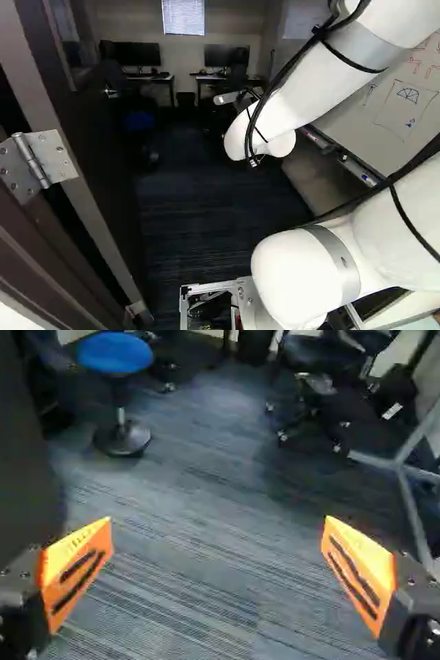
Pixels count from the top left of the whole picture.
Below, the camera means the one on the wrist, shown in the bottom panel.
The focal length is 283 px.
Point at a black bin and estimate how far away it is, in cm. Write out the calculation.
Position in the image: (258, 338)
Opposite edges: (238, 334), (270, 343)
Apparent size = sqrt((270 - 238)^2 + (343 - 334)^2) = 33 px
Real size ≈ 31.3 cm
Distance = focal length * real size / apparent size = 283 * 31.3 / 33 = 268.4 cm
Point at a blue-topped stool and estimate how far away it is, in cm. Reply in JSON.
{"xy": [114, 353], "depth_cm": 123.9}
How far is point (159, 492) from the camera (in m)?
1.382
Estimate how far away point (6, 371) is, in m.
0.695
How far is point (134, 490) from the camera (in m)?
1.373
